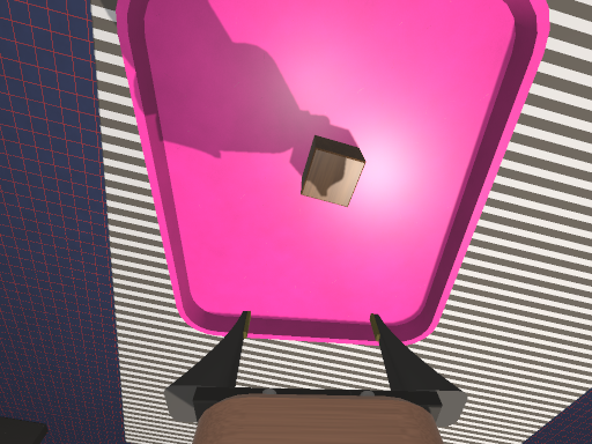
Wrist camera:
> The tray seen at [261, 120] from the block seen at [332, 171], distance? Reply in plain English.
Roughly 7.0 centimetres.
> Is it the case that point [385, 264] is closer to the camera than the tray seen at [261, 120]? Reply YES or NO.
NO
> Give the depth of point [73, 417] relative to the camera. Reply in plain English.
About 206.1 centimetres.
> Tell me how far into the scene the block seen at [332, 171] sits, measured from the camera. Reply in plain English.
Somewhere near 21.2 centimetres.
> What's the distance from my viewpoint to point [185, 153]? Reply in plain English.
Maybe 24.7 centimetres.
> What's the z-distance of point [97, 327] from the camera? Reply in plain English.
About 159.5 centimetres.
